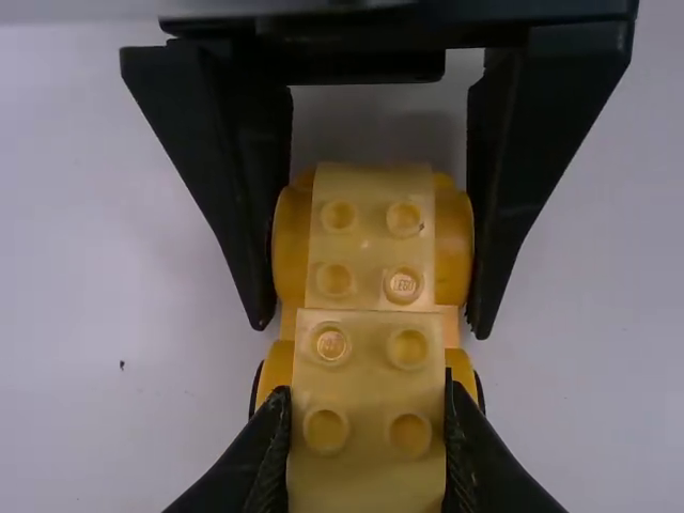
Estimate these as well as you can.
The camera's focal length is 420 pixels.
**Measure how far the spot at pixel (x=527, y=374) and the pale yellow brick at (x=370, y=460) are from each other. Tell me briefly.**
roughly 8.5 centimetres

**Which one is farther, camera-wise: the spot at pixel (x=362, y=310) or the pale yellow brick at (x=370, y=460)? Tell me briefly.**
The spot at pixel (x=362, y=310), by depth.

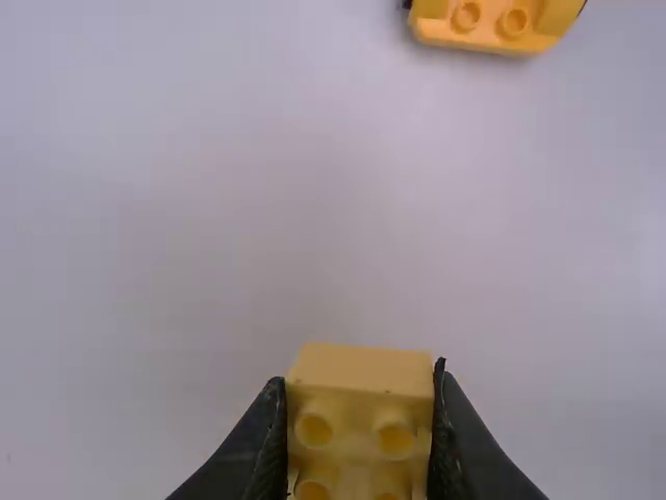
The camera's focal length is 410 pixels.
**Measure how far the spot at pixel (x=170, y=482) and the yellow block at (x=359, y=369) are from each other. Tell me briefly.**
roughly 18.2 centimetres

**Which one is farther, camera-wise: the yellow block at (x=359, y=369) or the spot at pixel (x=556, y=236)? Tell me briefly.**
The spot at pixel (x=556, y=236), by depth.

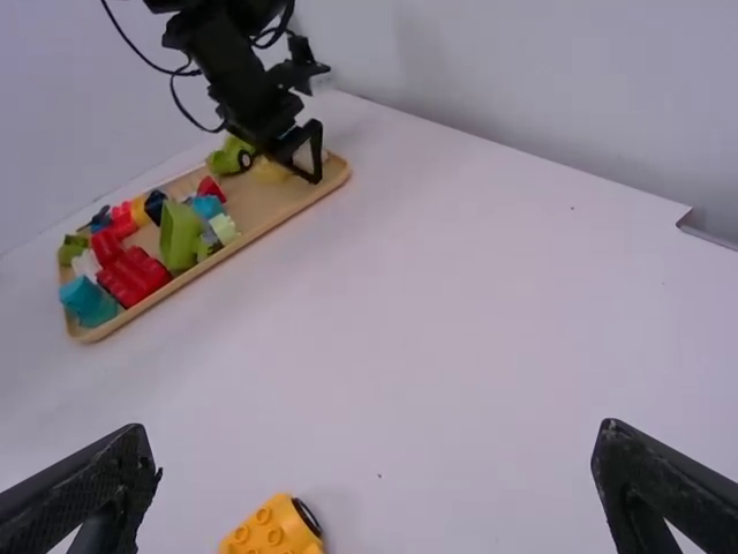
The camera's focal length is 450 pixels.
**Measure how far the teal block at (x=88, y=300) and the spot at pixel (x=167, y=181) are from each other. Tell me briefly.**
roughly 26.2 centimetres

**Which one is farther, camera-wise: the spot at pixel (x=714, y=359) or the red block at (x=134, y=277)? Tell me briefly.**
The red block at (x=134, y=277), by depth.

